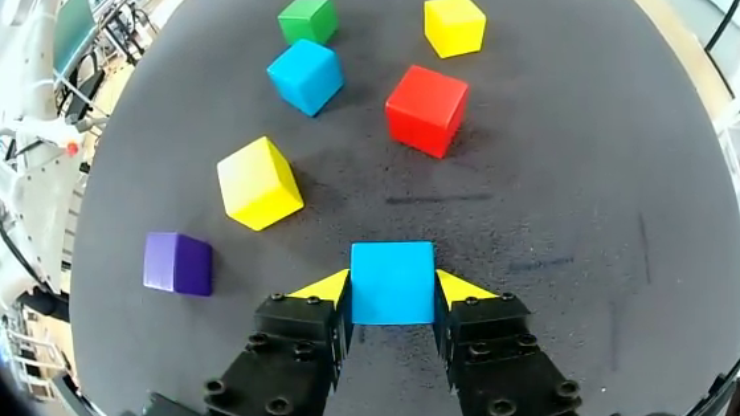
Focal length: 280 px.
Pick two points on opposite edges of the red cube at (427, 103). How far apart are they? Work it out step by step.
True span ≈ 4.0 cm
Opposite edges: (409, 146), (440, 73)
Apparent span = √((440 − 409)² + (146 − 73)²) = 79 px
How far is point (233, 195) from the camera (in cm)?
10.9
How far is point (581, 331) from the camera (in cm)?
10.2
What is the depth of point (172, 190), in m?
0.145
